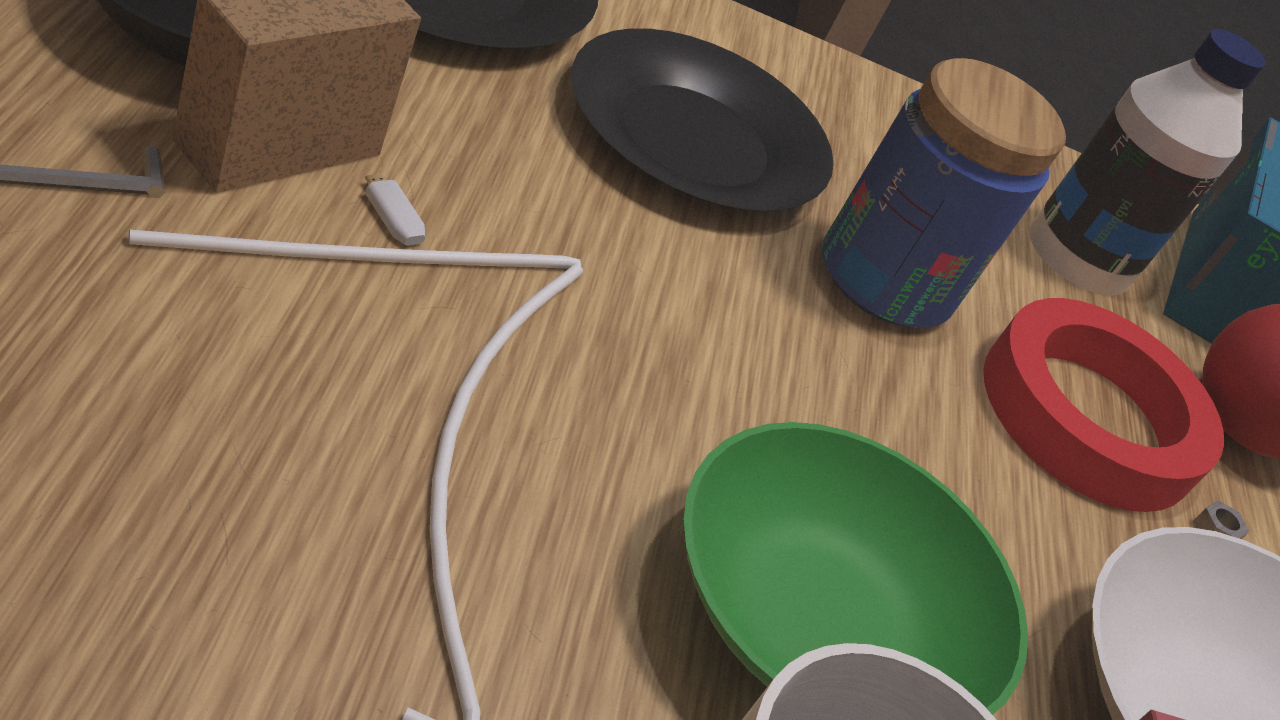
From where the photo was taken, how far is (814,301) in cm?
66.6

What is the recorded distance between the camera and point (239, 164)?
0.567m

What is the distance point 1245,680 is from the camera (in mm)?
586

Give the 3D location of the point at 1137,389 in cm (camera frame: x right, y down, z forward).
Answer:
(24.3, 1.4, 70.1)

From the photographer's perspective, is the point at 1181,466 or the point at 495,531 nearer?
the point at 495,531

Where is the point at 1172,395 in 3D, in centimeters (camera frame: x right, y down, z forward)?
(25.4, 1.7, 68.4)

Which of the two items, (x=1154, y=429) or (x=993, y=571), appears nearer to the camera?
(x=993, y=571)

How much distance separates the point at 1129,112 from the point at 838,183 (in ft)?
0.482

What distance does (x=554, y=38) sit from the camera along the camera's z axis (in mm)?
711

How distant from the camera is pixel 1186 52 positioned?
9.754 feet

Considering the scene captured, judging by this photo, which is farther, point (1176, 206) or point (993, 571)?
point (1176, 206)

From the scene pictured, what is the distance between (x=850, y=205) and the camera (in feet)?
2.182

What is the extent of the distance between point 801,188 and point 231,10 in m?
0.289

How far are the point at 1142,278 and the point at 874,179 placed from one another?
8.87 inches

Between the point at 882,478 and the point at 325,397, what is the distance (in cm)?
21.4

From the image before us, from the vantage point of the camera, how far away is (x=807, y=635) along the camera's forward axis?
1.698 feet

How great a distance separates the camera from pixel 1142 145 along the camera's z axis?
0.707 metres
